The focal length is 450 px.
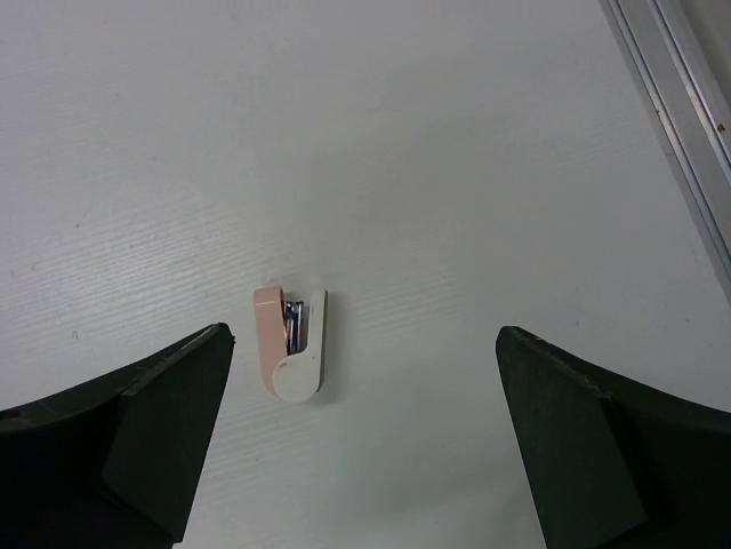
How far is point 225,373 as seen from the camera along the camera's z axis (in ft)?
0.479

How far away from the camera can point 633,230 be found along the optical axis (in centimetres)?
29.0

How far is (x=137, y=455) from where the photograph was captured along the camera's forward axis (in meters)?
0.090

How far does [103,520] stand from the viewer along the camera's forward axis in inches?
3.12

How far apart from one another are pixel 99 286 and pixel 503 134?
273mm

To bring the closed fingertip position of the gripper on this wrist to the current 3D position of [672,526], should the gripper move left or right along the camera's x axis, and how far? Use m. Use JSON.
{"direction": "right", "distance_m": 0.046}

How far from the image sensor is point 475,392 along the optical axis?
10.55 inches

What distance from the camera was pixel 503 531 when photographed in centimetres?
25.5

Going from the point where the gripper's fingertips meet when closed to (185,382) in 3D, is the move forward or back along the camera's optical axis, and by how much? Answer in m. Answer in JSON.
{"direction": "back", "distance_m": 0.035}

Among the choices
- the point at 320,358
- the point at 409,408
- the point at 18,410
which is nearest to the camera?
the point at 18,410

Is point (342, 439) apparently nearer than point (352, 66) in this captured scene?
Yes

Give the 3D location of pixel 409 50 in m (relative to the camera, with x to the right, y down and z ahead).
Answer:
(0.033, -0.152, 0.306)

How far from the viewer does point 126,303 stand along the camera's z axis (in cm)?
26.9

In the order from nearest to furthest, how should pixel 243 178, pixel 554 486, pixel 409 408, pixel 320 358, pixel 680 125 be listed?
pixel 554 486, pixel 320 358, pixel 409 408, pixel 243 178, pixel 680 125

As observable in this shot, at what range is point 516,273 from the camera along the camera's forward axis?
282mm

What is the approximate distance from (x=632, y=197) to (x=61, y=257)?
1.198 feet

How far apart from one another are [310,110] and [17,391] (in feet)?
0.801

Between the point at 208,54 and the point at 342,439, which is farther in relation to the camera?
the point at 208,54

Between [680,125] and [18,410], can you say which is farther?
[680,125]

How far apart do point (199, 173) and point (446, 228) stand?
0.160m

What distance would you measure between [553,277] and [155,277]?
24.6cm

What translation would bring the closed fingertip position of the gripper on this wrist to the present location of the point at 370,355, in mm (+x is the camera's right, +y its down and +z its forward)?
(5, 28, 120)

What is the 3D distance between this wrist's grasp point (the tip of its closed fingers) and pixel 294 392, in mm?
107

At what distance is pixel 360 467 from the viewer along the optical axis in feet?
0.847

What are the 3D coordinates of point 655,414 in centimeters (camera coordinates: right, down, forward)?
(4.8, 2.3, 7.3)

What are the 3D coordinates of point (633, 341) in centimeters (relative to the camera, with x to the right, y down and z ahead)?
(16.9, 4.3, 27.7)

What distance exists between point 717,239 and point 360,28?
0.281m
